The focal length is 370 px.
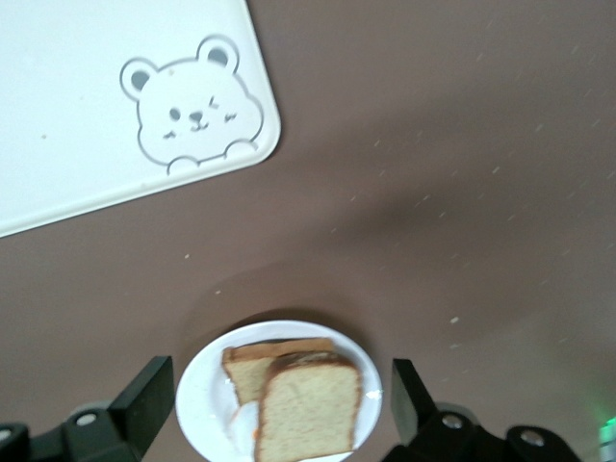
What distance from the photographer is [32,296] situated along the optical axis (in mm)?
380

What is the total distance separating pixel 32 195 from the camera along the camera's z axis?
344 millimetres

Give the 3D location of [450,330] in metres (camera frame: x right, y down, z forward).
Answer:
(0.165, 0.115, 0.435)

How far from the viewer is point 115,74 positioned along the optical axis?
31.5 cm

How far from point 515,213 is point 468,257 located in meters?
0.067

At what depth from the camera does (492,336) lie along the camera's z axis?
0.442 m

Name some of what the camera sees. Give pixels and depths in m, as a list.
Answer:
- plate [207,386]: 0.405 m

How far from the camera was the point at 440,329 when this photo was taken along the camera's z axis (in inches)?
17.08

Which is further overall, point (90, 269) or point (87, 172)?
point (90, 269)

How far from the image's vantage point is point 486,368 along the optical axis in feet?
1.501

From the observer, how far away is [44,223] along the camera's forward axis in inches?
13.96

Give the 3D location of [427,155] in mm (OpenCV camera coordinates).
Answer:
(115, -76, 364)

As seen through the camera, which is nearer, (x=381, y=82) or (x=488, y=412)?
(x=381, y=82)

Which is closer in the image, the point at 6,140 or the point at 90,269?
the point at 6,140

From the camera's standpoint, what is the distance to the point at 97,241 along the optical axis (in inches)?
14.43

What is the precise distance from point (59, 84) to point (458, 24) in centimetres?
35.0

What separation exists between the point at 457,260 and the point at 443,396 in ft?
0.615

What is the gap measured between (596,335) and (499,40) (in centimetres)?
36.9
